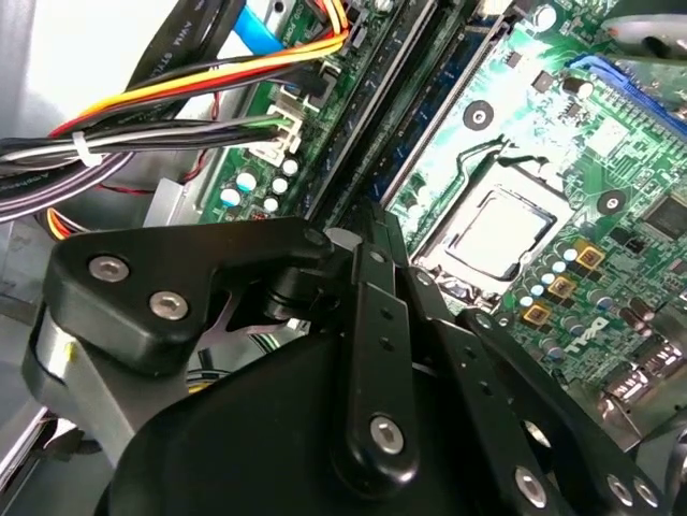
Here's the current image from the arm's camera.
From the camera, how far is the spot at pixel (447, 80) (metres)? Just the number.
0.154
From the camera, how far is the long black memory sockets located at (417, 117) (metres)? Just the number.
0.162
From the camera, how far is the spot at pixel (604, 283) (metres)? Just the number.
0.207
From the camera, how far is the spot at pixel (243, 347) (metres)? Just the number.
0.233
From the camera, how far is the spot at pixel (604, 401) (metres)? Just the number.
0.241
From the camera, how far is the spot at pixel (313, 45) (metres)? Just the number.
0.118
